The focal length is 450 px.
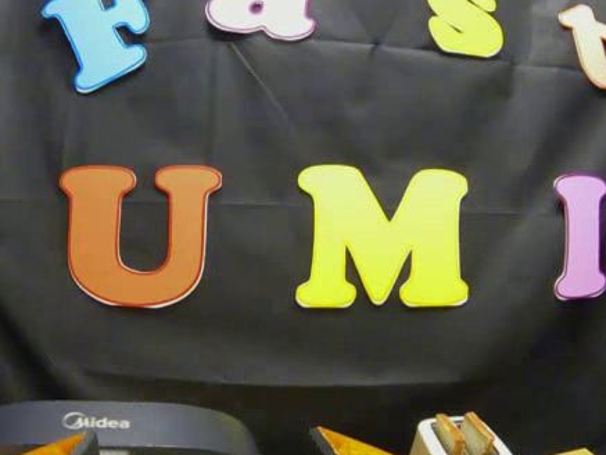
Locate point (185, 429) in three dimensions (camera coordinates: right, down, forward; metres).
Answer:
(-0.058, 0.122, 0.206)

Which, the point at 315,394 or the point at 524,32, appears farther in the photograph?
the point at 524,32

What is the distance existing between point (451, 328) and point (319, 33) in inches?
27.33

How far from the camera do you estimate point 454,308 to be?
2.664ft

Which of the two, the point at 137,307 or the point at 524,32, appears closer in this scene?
the point at 137,307

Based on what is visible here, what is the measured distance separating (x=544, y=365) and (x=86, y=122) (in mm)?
1069

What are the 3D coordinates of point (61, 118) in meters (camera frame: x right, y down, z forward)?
(-0.452, -0.246, 0.736)

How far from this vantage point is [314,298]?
0.784 metres

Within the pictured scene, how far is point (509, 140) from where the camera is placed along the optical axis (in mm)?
845

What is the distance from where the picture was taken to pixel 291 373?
0.755 m

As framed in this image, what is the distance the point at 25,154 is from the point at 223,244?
0.434 m

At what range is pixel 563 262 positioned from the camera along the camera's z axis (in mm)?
818

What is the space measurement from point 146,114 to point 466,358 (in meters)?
0.812

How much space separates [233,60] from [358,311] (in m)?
0.585

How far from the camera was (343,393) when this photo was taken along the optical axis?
2.481ft

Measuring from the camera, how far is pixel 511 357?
80.0cm

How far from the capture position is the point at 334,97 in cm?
80.9

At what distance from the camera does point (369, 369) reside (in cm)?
77.4

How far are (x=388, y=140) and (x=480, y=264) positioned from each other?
32.1cm

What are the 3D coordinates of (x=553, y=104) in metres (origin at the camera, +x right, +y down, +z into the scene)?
(0.579, -0.311, 0.850)
